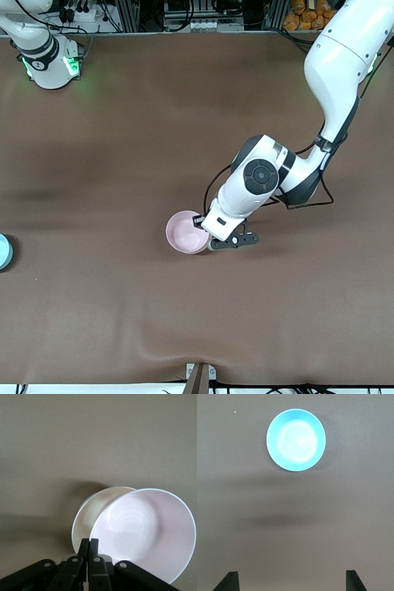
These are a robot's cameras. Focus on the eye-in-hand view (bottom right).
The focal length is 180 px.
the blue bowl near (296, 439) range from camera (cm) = 41.0
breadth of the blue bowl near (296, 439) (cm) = 12.5
